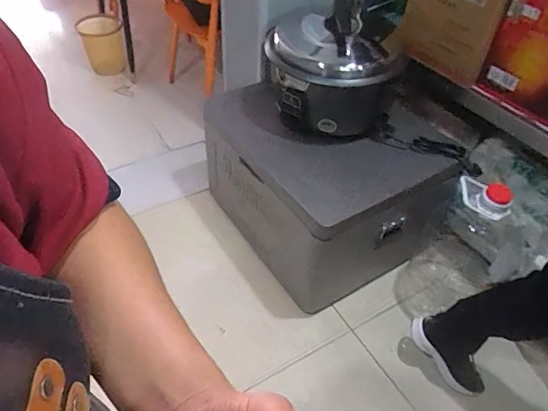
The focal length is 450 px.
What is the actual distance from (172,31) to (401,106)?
3.857ft

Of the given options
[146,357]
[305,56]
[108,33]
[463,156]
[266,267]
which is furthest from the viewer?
[108,33]

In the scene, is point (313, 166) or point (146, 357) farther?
point (313, 166)

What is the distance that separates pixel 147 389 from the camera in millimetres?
262

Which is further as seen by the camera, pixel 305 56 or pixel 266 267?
pixel 266 267

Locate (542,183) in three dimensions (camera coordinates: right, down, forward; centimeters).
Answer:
(81.2, -6.7, 139.5)

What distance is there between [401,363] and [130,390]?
124.7 cm

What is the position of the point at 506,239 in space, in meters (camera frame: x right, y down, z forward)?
(0.718, 0.105, 1.426)

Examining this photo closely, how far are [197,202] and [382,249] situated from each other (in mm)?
698

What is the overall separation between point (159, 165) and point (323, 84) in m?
0.83

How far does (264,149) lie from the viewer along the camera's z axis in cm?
141.5

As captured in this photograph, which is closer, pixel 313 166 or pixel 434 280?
pixel 313 166

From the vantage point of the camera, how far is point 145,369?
269 mm

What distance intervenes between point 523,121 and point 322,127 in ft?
2.08

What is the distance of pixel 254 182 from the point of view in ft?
4.48

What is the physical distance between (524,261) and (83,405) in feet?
4.72

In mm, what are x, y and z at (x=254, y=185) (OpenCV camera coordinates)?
(-58, -61, 1367)

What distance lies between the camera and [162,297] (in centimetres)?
30.7

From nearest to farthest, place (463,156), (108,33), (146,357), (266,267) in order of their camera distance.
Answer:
(146,357), (463,156), (266,267), (108,33)

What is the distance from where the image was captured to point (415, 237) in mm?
1559

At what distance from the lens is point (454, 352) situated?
4.262 ft

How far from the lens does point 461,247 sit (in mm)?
1515

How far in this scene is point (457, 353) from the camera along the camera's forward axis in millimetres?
1297
